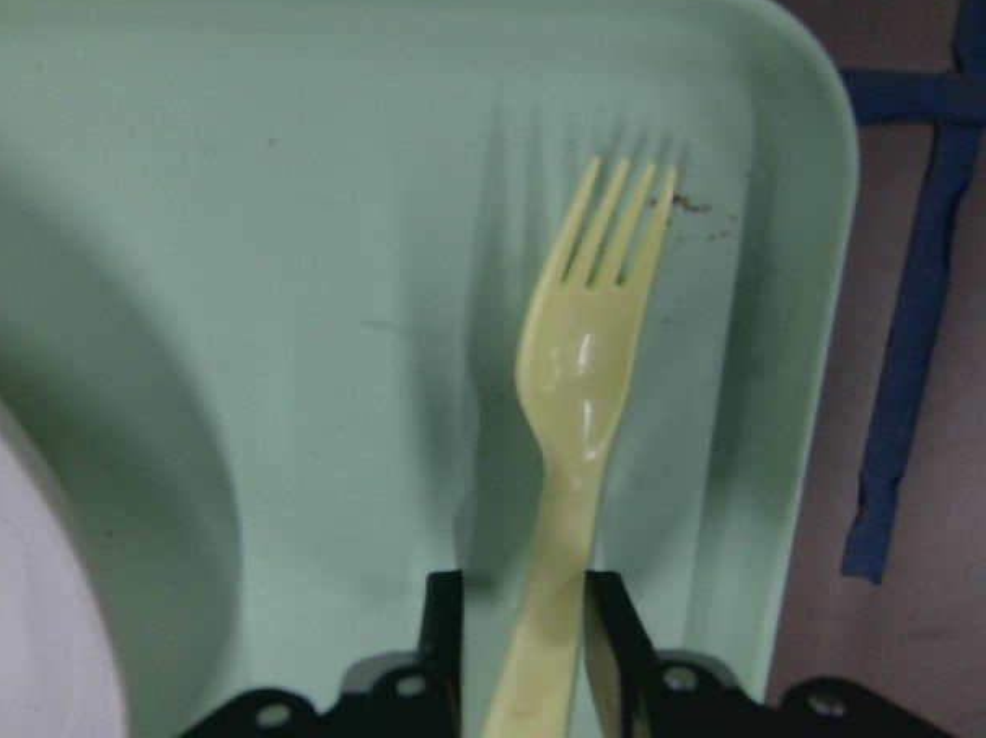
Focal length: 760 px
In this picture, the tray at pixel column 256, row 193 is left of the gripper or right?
Left.

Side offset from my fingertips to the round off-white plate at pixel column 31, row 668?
Left 106 millimetres.

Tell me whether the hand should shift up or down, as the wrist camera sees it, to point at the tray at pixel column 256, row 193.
Up.

